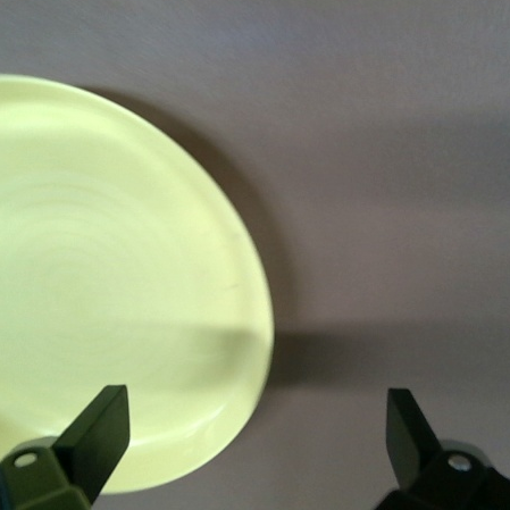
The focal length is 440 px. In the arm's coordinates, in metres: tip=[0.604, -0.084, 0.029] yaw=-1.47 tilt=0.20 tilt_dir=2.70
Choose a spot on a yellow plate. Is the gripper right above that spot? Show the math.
Yellow plate: at (90, 260)
Spot straight below the gripper: (270, 365)
Error right in the picture ≈ -0.077 m
Error up in the picture ≈ 0.043 m
Picture right, in the arm's axes = (cos(yaw), sin(yaw)) = (cos(-1.47), sin(-1.47)) = (0.101, -0.995)
Picture up, in the arm's axes = (-sin(yaw), cos(yaw)) = (0.995, 0.101)
Move = error right · picture right + error up · picture up = -0.077 · (0.101, -0.995) + 0.043 · (0.995, 0.101) = (0.035, 0.081) m
Goal = tip + move = (0.604, -0.084) + (0.035, 0.081) = (0.639, -0.003) m
Distance to move = √(0.035² + 0.081²) = 0.088 m
Lined up (within 0.02 m)? 0.088 ≥ 0.02, so no
